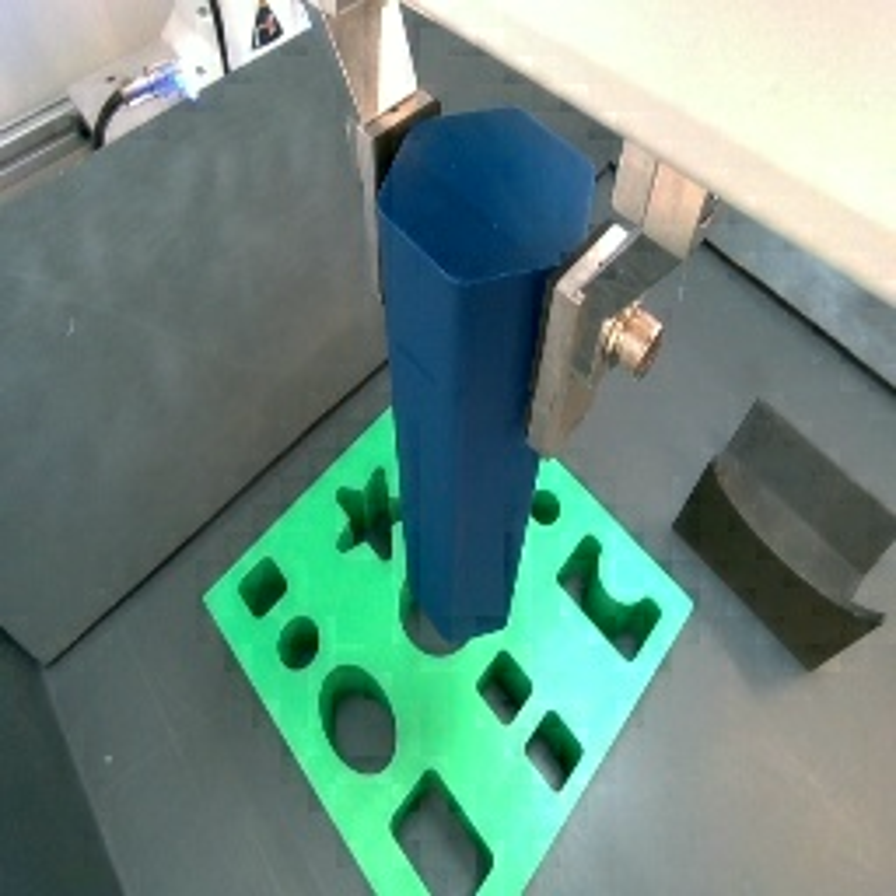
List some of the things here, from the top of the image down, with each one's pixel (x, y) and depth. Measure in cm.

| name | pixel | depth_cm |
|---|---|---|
| black curved block | [771, 516] | 43.3 |
| green shape sorter board | [505, 729] | 32.5 |

